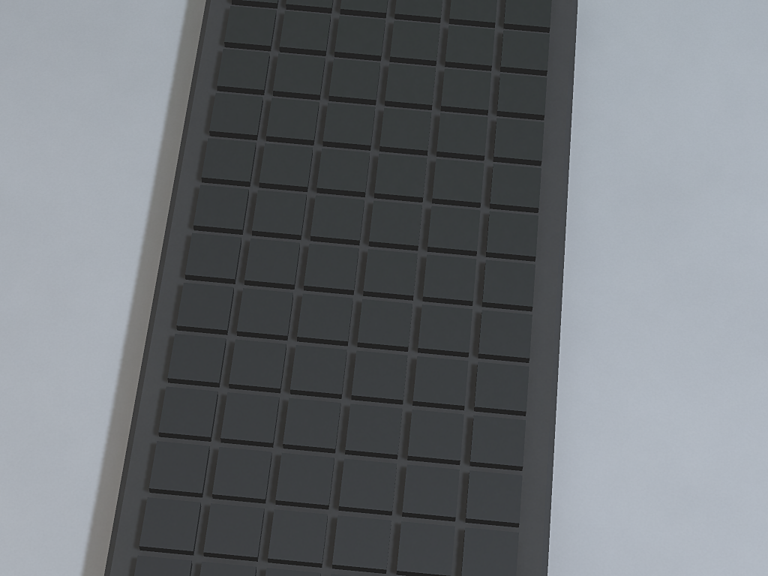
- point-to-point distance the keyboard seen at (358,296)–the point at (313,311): 1.6 cm.
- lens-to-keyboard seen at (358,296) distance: 65.8 cm.
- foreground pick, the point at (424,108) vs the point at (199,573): The point at (199,573).
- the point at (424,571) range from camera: 60.5 cm.
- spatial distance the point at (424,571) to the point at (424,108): 17.1 cm.
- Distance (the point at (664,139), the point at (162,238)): 17.6 cm.
